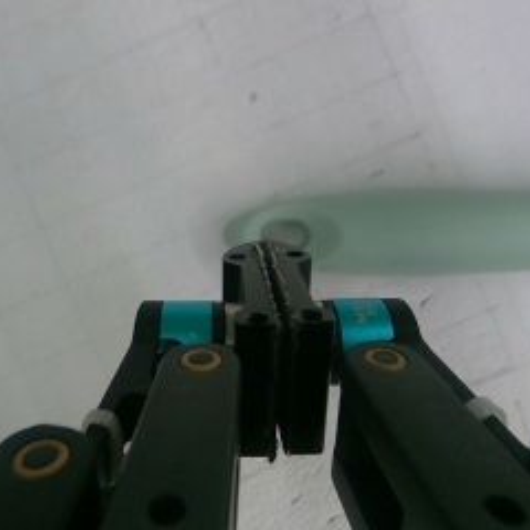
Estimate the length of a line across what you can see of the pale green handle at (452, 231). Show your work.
Physical size ≈ 2.5 cm
Edges: (452, 190), (453, 272)
Size in the image = √((453 - 452)² + (272 - 190)²) = 82 px
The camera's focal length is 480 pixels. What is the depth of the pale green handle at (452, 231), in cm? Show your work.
Distance from the camera = focal length × physical size / size in the image = 480 × 2.5 / 82 = 14.6 cm
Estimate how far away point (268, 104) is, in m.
0.146
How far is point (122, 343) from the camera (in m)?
0.150
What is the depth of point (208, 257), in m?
0.148
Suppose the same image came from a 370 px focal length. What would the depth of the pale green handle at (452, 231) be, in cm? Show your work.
Distance from the camera = focal length × physical size / size in the image = 370 × 2.5 / 82 = 11.3 cm
